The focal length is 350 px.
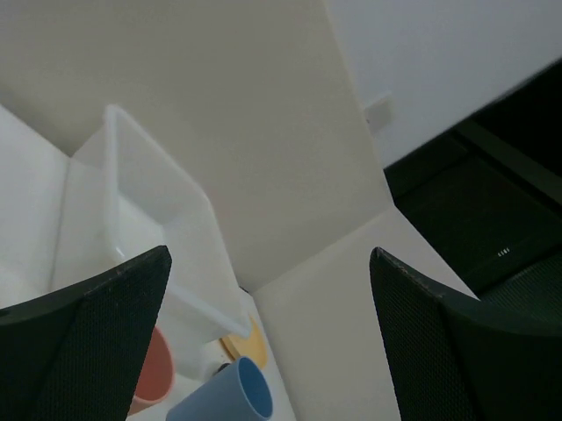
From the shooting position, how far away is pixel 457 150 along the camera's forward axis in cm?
316.5

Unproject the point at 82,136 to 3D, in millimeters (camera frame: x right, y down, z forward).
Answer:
(-370, -145, 638)

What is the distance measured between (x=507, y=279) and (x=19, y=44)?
2.80 metres

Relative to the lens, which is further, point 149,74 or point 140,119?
point 140,119

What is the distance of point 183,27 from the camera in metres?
0.58

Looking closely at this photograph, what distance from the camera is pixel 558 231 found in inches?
94.82

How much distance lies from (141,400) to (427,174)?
326.8cm

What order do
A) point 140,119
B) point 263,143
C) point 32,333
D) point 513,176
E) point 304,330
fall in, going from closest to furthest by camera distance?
1. point 32,333
2. point 140,119
3. point 263,143
4. point 304,330
5. point 513,176

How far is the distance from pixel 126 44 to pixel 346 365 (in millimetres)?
877

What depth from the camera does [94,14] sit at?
527 millimetres

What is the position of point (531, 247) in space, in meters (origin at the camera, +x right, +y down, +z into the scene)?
(1.783, 0.242, 2.427)

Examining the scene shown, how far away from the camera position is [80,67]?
1.859 feet

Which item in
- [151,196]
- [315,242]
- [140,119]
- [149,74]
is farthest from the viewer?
[315,242]

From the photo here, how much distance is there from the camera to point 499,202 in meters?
2.71

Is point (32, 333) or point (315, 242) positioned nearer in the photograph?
point (32, 333)

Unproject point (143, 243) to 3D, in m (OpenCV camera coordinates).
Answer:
(-0.270, 0.058, 0.677)

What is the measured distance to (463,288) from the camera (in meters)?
0.88

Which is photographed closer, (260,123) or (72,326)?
(72,326)

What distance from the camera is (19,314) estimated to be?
0.08m

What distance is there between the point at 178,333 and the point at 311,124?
20.98 inches

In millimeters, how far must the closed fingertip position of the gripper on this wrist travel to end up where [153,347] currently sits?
254

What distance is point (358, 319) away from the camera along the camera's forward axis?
37.92 inches

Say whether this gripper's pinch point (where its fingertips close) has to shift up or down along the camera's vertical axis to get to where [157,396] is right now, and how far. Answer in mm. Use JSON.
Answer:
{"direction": "down", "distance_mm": 145}

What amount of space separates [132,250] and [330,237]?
0.65m

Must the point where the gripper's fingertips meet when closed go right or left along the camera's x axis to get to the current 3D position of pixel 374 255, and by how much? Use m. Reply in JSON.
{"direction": "right", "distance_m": 0.044}

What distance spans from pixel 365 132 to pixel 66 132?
663 mm

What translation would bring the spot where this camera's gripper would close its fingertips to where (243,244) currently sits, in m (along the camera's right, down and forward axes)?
(-0.101, 0.071, 0.843)
